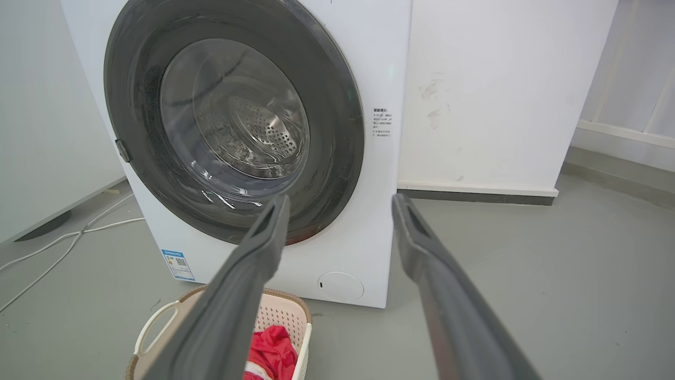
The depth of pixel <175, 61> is 0.453 metres.
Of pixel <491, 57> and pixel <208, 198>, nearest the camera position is pixel <208, 198>.
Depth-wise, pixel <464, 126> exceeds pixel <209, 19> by 0.595 metres.
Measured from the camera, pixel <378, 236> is 0.542 metres away.
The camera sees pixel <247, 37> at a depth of 0.385 metres.
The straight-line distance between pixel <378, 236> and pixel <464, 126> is 0.675 metres.
